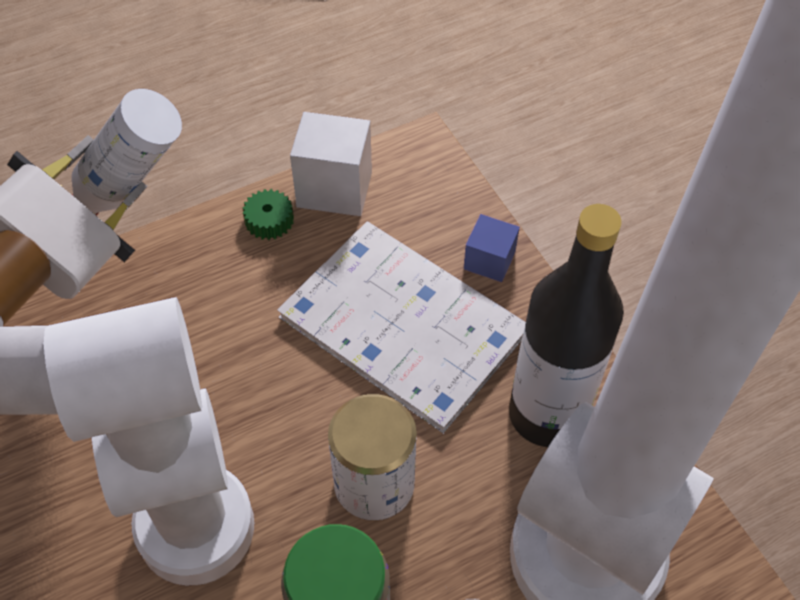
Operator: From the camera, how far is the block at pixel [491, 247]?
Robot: 103.3 cm
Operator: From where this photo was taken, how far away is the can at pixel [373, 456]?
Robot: 83.4 cm
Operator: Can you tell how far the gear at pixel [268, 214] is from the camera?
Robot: 108.2 cm
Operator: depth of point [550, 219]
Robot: 202.8 cm
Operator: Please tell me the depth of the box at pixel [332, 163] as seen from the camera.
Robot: 104.2 cm
